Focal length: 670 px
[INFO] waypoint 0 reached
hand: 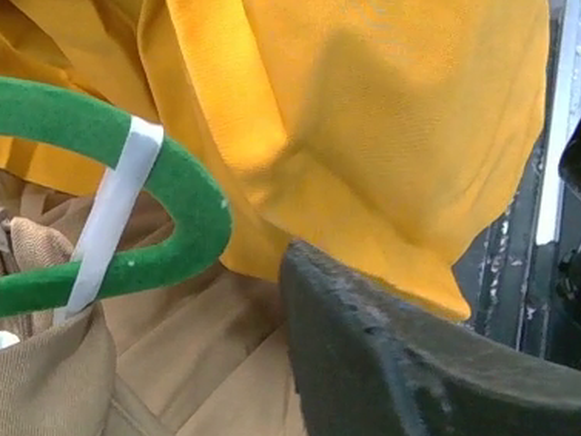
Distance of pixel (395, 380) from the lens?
Approx. 8.5 cm.
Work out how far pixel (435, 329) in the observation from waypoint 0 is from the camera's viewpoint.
Approx. 10.0 cm.
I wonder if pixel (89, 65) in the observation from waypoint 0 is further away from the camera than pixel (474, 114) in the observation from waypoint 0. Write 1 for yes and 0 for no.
1
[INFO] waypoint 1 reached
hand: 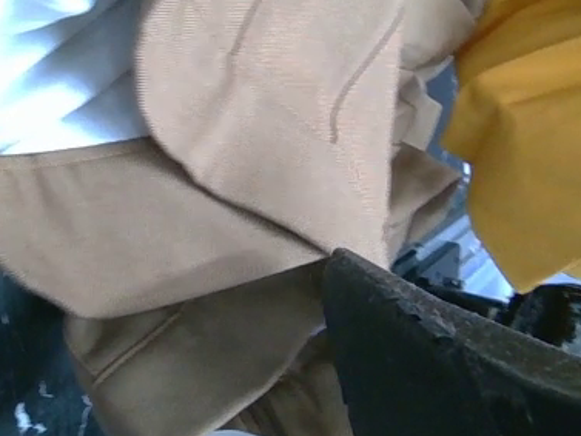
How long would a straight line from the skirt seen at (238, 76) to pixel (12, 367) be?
Approx. 13.4 cm.
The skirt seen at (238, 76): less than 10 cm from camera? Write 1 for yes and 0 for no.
0
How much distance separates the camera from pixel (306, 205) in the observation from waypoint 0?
Approx. 23.8 cm.
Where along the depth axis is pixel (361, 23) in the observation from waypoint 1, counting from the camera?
Approx. 22.9 cm.
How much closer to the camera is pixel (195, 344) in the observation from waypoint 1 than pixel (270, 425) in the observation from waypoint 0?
10.1 cm.
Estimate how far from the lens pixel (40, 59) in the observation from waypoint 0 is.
Approx. 37.8 cm.
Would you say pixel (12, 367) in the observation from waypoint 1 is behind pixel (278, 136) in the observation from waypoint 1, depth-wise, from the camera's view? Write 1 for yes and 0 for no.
1
